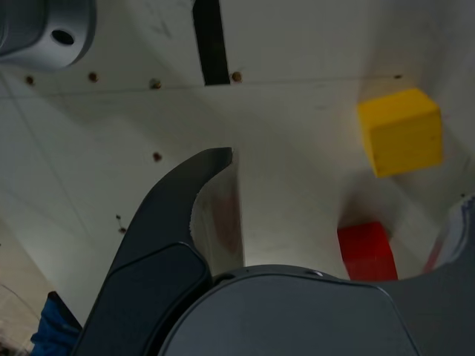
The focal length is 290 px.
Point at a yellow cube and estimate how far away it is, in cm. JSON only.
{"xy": [401, 122], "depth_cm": 17.8}
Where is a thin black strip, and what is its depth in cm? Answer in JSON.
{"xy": [206, 11], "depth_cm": 19.4}
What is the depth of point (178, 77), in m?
0.223
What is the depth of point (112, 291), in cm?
6.5
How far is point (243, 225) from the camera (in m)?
0.301
